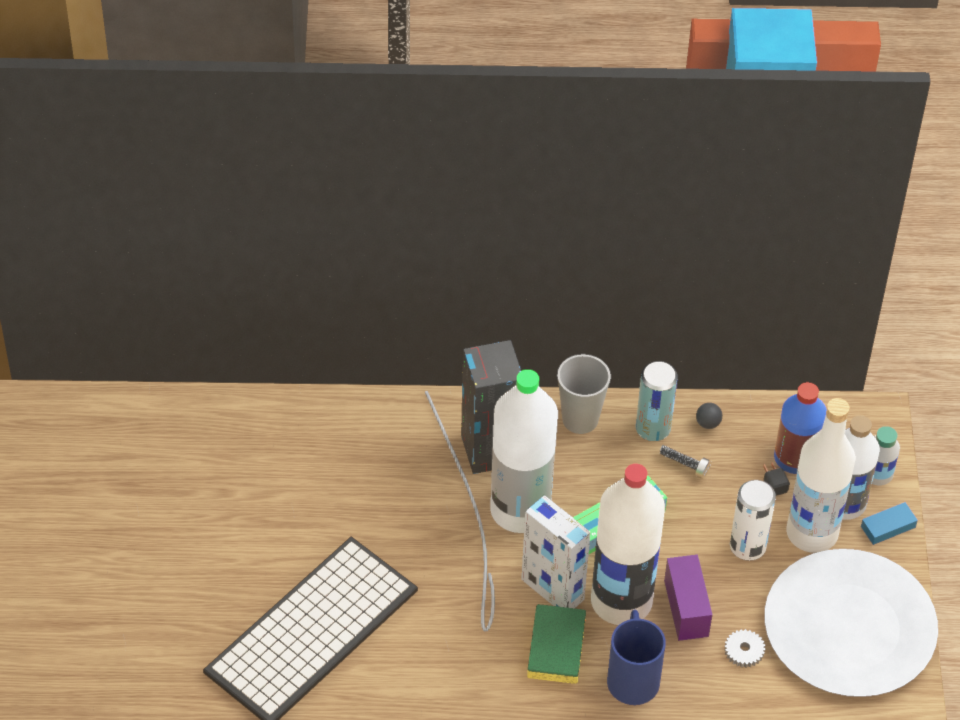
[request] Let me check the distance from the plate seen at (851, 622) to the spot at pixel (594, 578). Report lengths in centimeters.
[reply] roughly 37 cm
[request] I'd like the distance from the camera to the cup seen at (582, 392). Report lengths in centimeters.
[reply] roughly 407 cm
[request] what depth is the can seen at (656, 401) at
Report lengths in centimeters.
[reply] roughly 397 cm
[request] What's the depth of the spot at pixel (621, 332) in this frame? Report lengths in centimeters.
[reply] roughly 450 cm
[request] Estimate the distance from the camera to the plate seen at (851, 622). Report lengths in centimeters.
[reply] roughly 387 cm
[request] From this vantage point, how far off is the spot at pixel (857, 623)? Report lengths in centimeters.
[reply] roughly 386 cm
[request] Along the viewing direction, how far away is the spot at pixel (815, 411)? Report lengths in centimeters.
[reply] roughly 393 cm
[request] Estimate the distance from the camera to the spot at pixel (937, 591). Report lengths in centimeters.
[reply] roughly 490 cm
